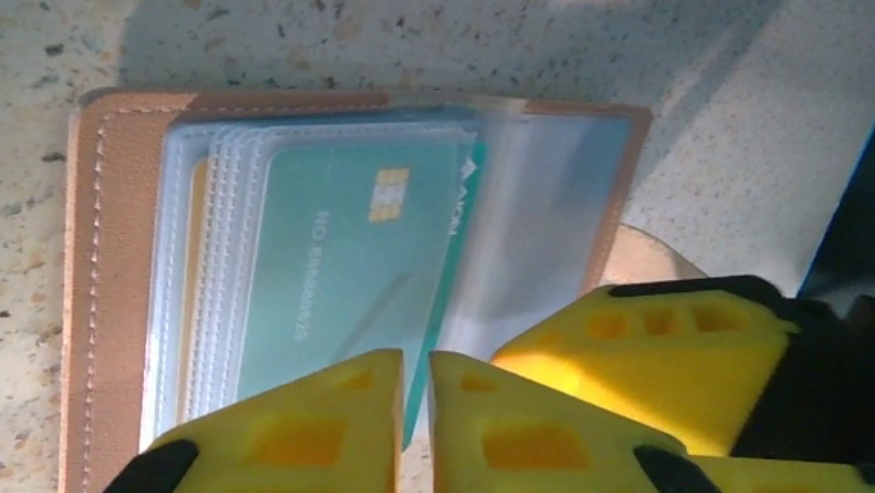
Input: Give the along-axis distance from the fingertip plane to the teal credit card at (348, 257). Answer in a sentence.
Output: Moving straight along its axis, the tool tip reaches the level of the teal credit card at (348, 257) after 0.026 meters.
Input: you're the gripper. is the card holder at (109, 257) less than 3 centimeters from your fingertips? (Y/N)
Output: N
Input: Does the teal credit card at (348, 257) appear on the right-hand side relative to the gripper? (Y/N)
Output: N
